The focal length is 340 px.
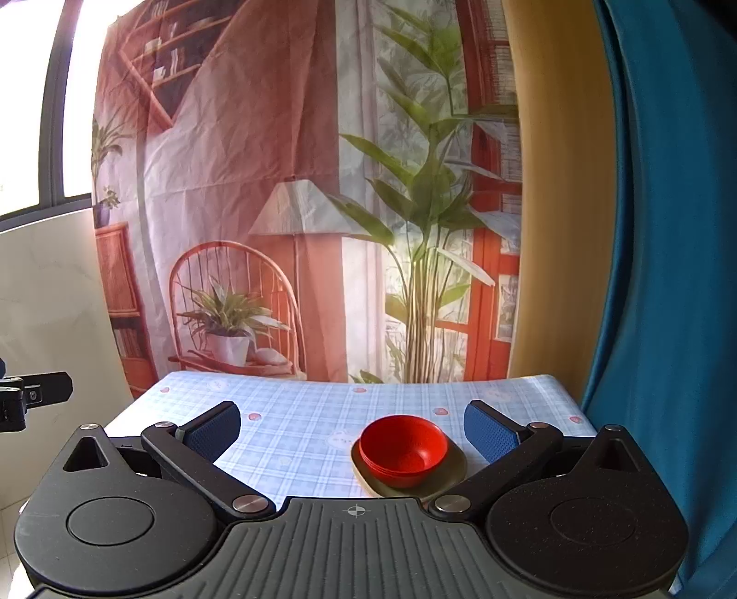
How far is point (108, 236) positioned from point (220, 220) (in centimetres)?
48.6

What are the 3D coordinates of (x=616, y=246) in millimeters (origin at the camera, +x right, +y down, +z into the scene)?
(601, -174, 616)

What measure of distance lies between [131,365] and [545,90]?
1518 millimetres

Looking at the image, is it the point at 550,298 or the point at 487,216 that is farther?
the point at 550,298

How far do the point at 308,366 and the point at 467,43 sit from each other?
0.891 m

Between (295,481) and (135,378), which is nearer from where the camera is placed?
(295,481)

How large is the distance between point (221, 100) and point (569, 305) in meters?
1.018

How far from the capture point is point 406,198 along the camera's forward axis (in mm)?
702

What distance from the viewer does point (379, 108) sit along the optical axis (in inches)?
25.39

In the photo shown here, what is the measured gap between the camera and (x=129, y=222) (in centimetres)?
86.7

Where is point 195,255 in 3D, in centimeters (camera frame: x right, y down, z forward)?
(-43.4, -17.9, 85.2)

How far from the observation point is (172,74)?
2.251ft

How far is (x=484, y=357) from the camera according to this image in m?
0.770

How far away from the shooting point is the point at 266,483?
1.555ft

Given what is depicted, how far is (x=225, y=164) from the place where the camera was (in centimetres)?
75.5

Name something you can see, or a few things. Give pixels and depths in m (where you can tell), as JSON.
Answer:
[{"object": "blue curtain", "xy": [668, 277]}, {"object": "printed backdrop", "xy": [300, 208], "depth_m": 0.753}, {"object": "blue checked cloth", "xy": [300, 429], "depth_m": 0.599}]

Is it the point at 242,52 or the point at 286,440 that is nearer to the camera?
the point at 286,440

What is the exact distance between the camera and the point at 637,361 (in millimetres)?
426
